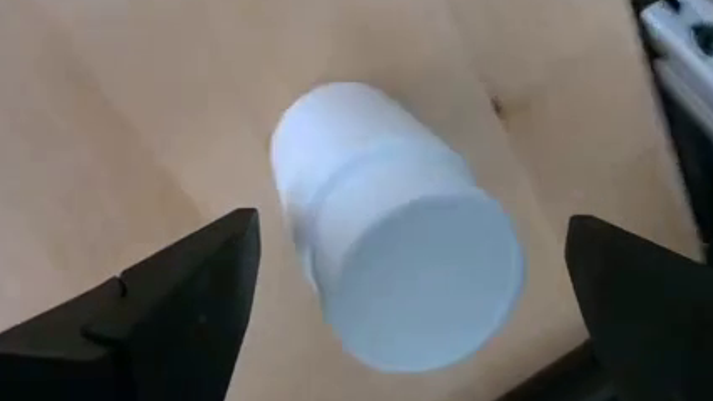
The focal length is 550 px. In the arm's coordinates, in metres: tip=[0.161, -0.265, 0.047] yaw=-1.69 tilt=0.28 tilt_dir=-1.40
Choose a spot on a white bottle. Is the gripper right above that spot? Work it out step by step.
White bottle: pixel (395, 244)
Spot straight below the gripper: (423, 242)
Error right in the picture ≈ -0.010 m
Error up in the picture ≈ 0.005 m
Picture right, in the arm's axes = (cos(yaw), sin(yaw)) = (cos(-1.69), sin(-1.69)) = (-0.119, -0.993)
Picture up, in the arm's axes = (-sin(yaw), cos(yaw)) = (0.993, -0.119)
Move = error right × picture right + error up × picture up = -0.010 × (-0.119, -0.993) + 0.005 × (0.993, -0.119) = (0.006, 0.009) m
New position = tip + move = (0.161, -0.265) + (0.006, 0.009) = (0.167, -0.256) m
Length of the move = √(0.006² + 0.009²) = 0.011 m
Lined up (within 0.02 m)? 0.011 < 0.02, so yes
